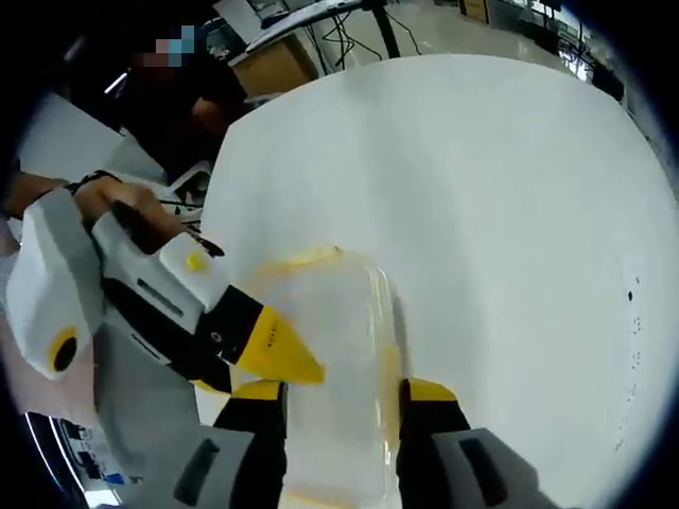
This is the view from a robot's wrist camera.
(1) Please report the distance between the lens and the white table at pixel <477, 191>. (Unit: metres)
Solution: Around 0.179 m.
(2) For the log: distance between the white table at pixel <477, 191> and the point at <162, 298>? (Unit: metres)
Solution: roughly 0.248 m
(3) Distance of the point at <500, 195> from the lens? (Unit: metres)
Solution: I'd estimate 0.170 m.
